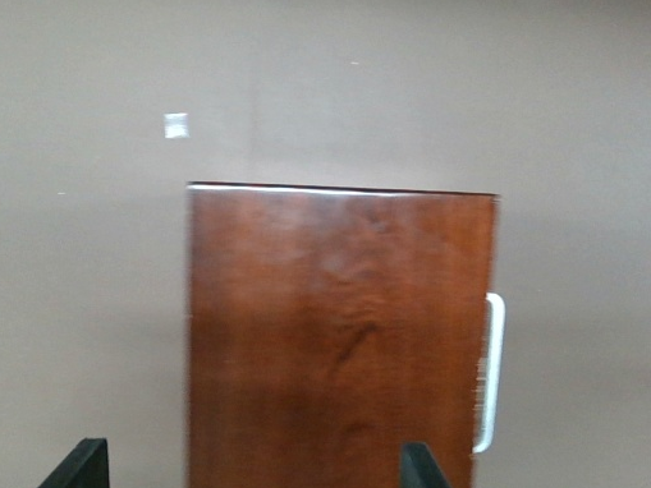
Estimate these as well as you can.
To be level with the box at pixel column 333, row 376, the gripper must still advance 25.8 centimeters.
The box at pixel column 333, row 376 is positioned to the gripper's right.
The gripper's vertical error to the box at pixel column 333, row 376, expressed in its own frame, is 5.5 centimeters down.
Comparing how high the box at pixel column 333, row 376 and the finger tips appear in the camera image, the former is higher.
